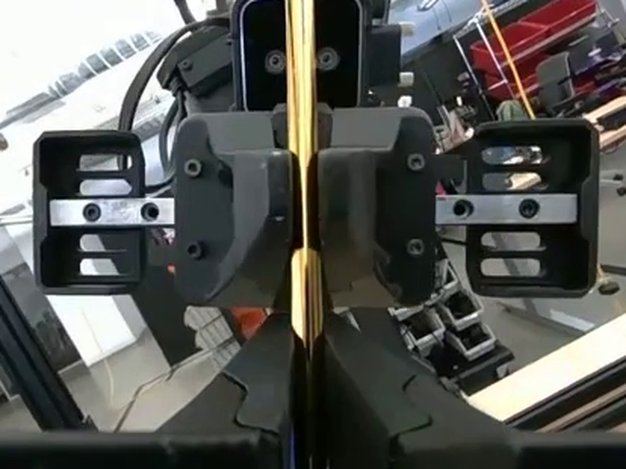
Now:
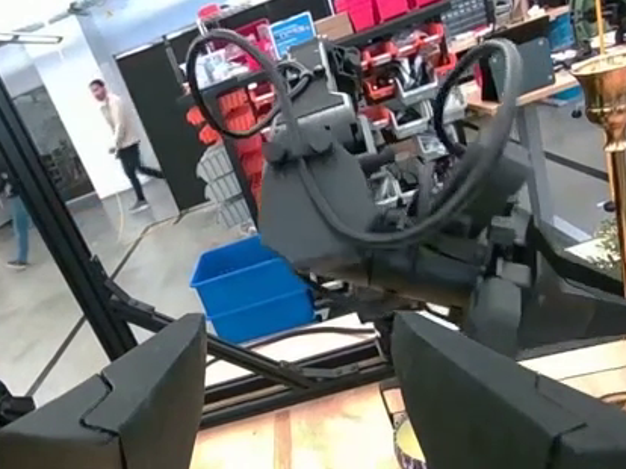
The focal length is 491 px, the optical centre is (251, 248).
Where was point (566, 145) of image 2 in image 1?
hidden
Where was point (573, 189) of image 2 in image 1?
hidden
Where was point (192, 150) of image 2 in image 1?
[178, 303]
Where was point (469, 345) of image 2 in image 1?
on the gripper
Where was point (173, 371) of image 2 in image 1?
on the gripper
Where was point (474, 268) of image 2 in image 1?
moved
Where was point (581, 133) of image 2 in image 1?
hidden
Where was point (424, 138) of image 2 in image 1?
hidden
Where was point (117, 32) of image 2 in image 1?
hidden
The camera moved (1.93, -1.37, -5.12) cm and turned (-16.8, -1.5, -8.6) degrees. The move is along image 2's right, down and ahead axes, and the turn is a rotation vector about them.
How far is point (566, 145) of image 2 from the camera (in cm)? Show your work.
In image 1: hidden, so can't triangulate
Estimated depth ~ 327.2 cm
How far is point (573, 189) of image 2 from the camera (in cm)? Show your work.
In image 1: hidden, so can't triangulate
Estimated depth ~ 270.4 cm
